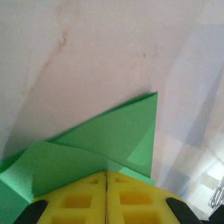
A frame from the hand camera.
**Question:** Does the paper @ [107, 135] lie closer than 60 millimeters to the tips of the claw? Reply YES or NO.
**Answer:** YES

